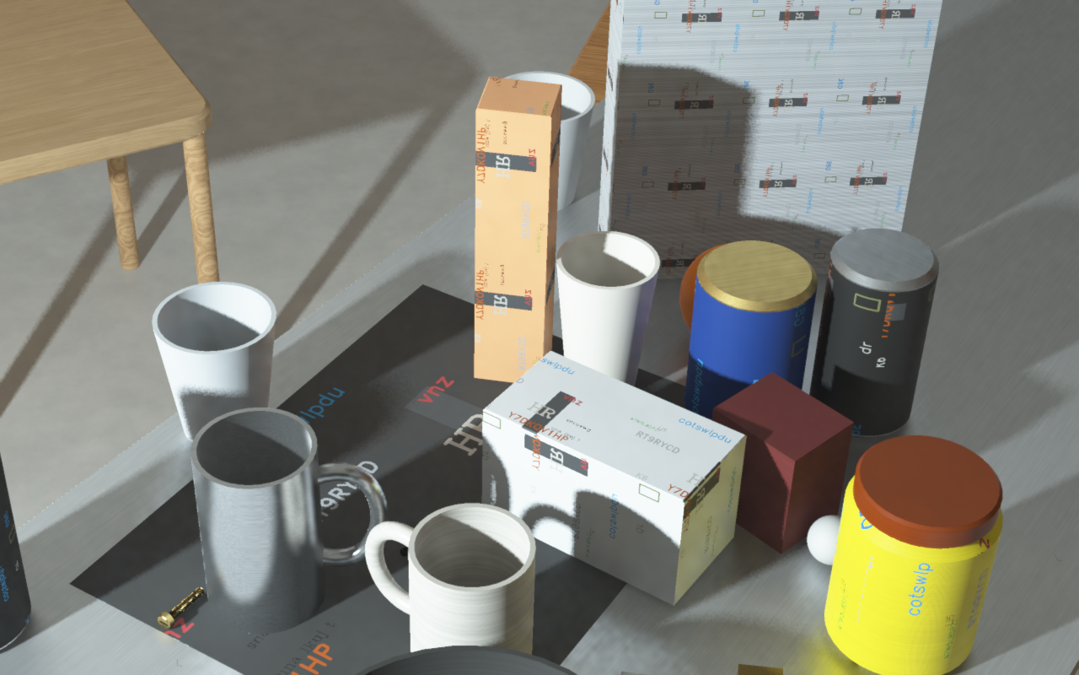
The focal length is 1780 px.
How far from the mug near column 464, row 561 is the can near column 874, row 328?
29.8 centimetres
What's the camera's distance to the cup near column 216, row 329?
112.3 centimetres
Say which is nearer to the lens: the point at column 389, row 168 or the can near column 874, row 328.
the can near column 874, row 328
